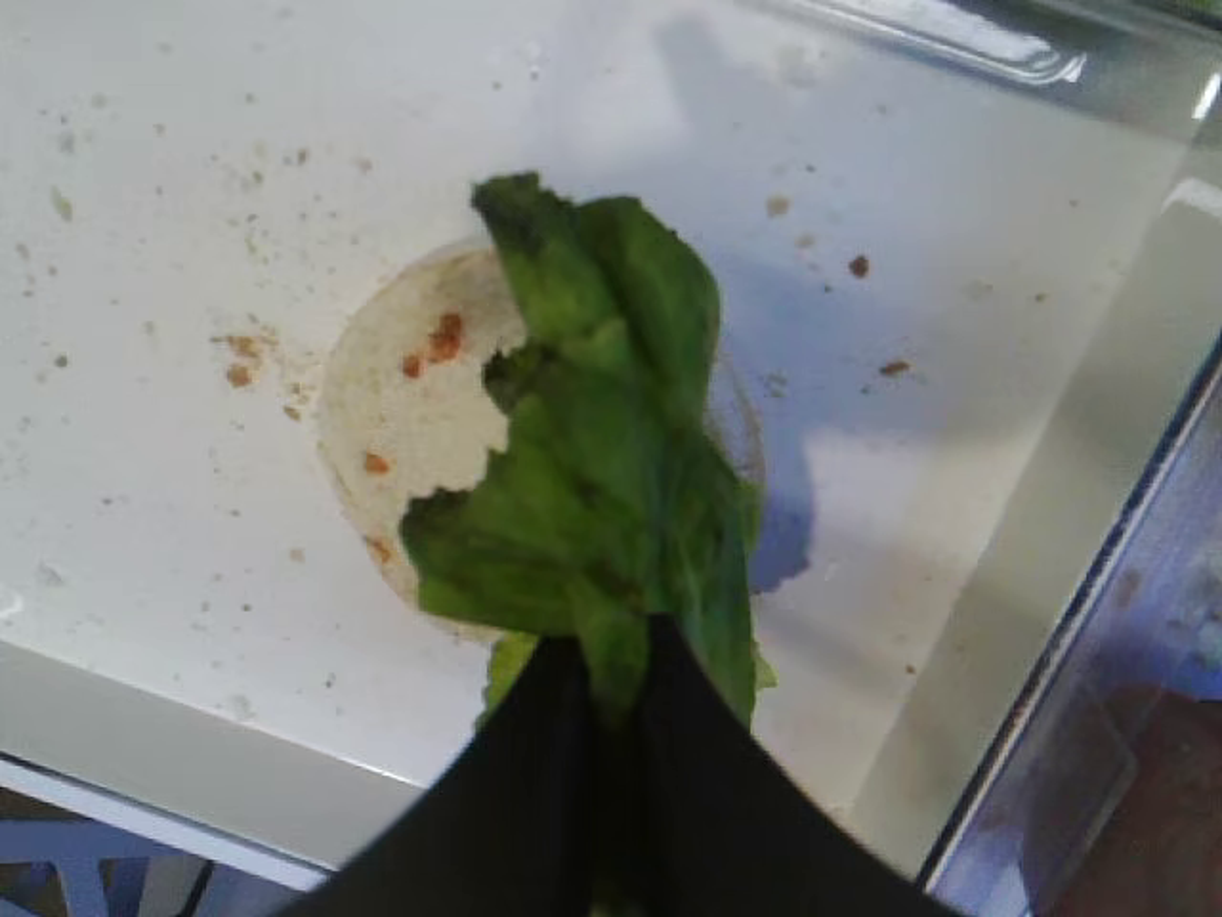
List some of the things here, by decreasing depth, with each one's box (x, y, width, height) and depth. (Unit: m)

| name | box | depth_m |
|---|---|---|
| clear plastic container | [928, 350, 294, 567] | 0.198 |
| round flour tortilla | [317, 241, 447, 367] | 0.189 |

